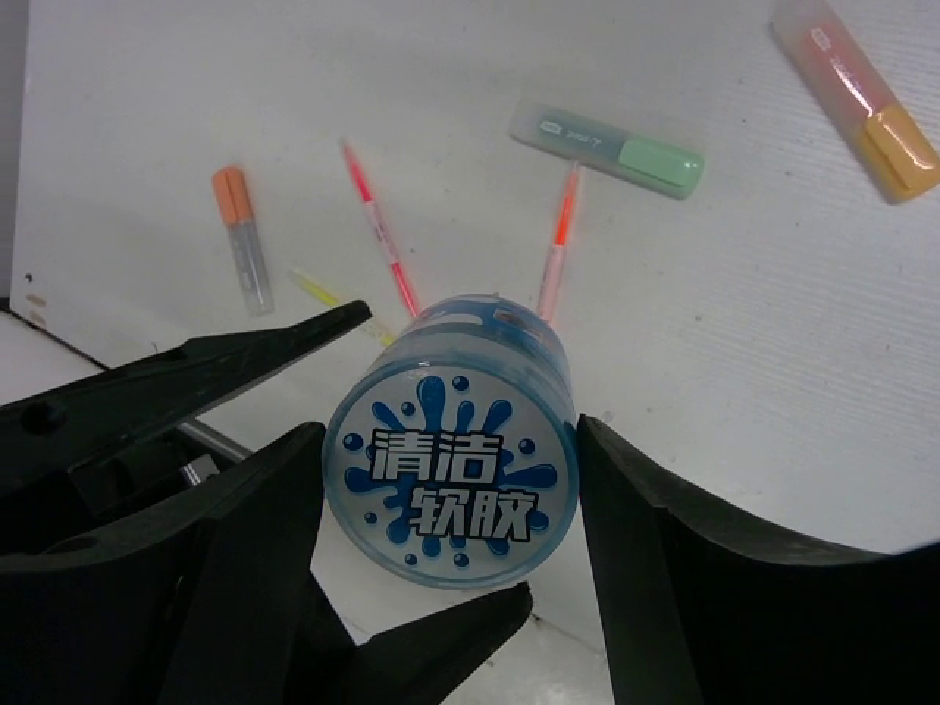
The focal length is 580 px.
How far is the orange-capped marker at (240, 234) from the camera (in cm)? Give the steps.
Real size ~ 11.7 cm
Endpoints: (225, 168), (260, 314)
Apparent size = sqrt((260 - 225)**2 + (314 - 168)**2) = 150 px
Distance from the camera = focal length * real size / apparent size = 580 * 11.7 / 150 = 45.2 cm
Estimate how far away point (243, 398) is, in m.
0.501
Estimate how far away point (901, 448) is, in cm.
31.2
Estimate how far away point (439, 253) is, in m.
0.405
